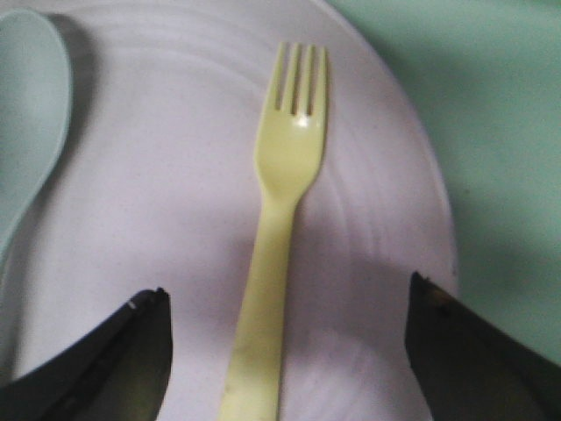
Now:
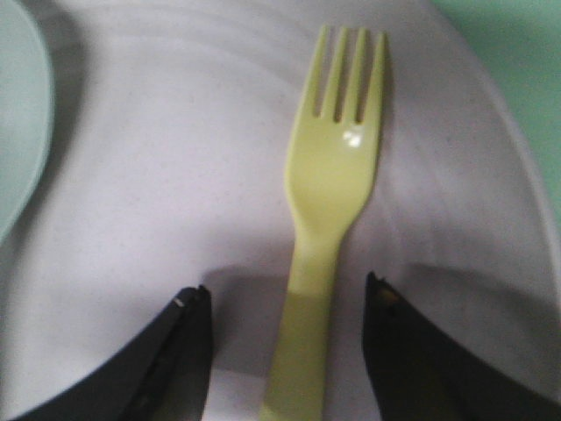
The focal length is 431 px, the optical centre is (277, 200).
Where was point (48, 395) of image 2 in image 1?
[62, 332]
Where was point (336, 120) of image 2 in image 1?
[292, 112]
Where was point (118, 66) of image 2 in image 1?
[124, 70]
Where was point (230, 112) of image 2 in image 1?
[212, 107]
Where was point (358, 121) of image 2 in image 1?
[309, 113]
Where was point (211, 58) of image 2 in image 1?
[197, 65]
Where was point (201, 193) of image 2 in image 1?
[188, 170]
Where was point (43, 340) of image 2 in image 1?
[59, 288]
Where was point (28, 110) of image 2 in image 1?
[51, 104]
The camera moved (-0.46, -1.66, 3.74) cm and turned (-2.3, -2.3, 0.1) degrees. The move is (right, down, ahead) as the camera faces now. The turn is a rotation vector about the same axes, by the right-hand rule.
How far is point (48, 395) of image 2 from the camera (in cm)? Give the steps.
Same point in image 1: (62, 332)
Lens distortion: small
With the camera's turn undone = (62, 332) rotated by (2.3, 2.3, -0.1) degrees = (86, 311)
Disparity in y = 311 − 395 = -84 px
Pixels from centre = 311 − 200 = 111 px
Depth = (focal length × move down − pixels from centre × move ahead) ÷ disparity = (431 × (-1.66) − 111 × 3.74) ÷ (-84) = (-715.46 − 415.14) ÷ (-84) = -1130.6 ÷ (-84) = 13.5 cm
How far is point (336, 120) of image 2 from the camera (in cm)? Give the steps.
Same point in image 1: (292, 112)
Lens distortion: small
With the camera's turn undone = (292, 112) rotated by (2.3, 2.3, -0.1) degrees = (309, 94)
Disparity in x = 309 − 336 = -27 px
Pixels from centre = 309 − 277 = 32 px
Depth = (focal length × move right − pixels from centre × move ahead) ÷ disparity = (431 × (-0.46) − 32 × 3.74) ÷ (-27) = (-198.26 − 119.68) ÷ (-27) = -317.94 ÷ (-27) = 11.8 cm
